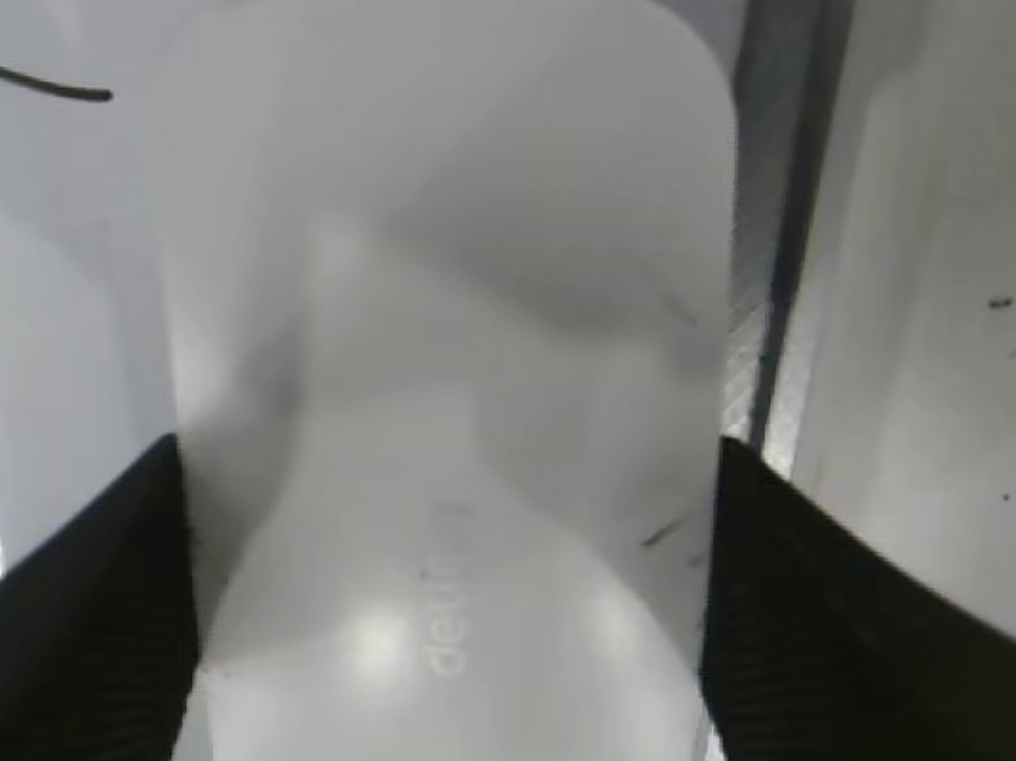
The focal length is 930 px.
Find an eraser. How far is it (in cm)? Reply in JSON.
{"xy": [451, 297], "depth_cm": 9.9}
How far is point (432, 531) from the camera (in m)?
0.10
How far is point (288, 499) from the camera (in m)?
0.10
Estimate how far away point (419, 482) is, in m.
0.10
